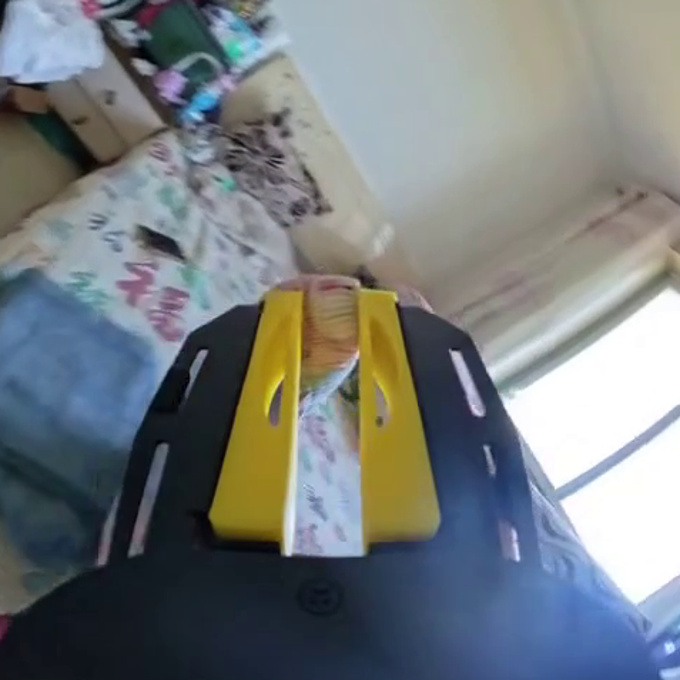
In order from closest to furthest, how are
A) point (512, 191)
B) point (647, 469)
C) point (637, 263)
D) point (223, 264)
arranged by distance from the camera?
1. point (223, 264)
2. point (647, 469)
3. point (637, 263)
4. point (512, 191)

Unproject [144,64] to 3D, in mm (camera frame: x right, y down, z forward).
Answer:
(-874, -1184, 1368)

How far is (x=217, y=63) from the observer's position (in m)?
1.46

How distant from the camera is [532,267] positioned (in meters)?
2.50

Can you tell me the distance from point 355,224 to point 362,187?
22.7cm

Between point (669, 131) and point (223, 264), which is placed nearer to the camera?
point (223, 264)

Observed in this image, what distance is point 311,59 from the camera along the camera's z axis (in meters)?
1.83

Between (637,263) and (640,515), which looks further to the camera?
(637,263)

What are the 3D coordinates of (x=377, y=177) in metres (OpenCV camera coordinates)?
(0.229, -0.988, 2.312)

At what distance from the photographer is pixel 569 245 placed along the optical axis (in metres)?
2.42

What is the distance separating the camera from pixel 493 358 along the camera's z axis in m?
2.31

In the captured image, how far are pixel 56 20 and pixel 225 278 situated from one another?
3.105 ft

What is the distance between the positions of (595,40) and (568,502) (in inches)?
106.66

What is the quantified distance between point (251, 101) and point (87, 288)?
1591 mm

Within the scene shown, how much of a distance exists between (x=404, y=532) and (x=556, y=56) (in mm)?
2936

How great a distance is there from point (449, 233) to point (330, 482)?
202.1 cm

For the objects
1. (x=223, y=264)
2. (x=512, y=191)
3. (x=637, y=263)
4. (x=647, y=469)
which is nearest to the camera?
(x=223, y=264)

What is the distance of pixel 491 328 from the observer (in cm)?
237.6

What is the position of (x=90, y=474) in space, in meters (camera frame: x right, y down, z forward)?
(-0.258, 0.148, 0.365)

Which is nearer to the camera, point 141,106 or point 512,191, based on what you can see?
point 141,106

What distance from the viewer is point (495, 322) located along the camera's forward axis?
2379 millimetres

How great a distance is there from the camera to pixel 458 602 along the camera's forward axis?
51mm

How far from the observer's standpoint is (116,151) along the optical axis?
141.5 centimetres
